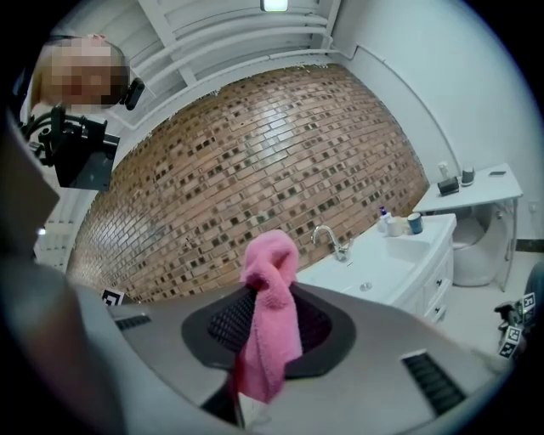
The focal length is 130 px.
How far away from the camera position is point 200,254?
30.33 inches

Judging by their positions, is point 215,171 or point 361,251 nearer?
point 361,251

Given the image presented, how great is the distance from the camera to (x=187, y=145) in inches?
31.61

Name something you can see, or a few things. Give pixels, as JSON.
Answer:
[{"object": "pink cloth", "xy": [273, 255]}]

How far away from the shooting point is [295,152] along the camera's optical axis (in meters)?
0.802

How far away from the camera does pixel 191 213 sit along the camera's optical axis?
2.564ft

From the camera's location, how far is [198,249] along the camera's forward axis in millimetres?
772

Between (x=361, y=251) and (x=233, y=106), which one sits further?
(x=233, y=106)

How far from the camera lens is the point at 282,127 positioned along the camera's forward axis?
81.1 centimetres

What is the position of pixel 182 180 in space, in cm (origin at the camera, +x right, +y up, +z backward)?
(-64.0, 25.4, -79.1)

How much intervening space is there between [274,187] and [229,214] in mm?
334

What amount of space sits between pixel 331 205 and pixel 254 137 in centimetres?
69.9

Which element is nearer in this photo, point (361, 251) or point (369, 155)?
point (361, 251)

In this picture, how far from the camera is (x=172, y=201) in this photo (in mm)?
784

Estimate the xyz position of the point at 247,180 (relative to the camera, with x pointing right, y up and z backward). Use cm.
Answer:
(-15.5, 22.6, -79.2)

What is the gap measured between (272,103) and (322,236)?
1.074m

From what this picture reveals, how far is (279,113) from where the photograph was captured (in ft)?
2.684

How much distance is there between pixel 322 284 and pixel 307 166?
0.724 metres
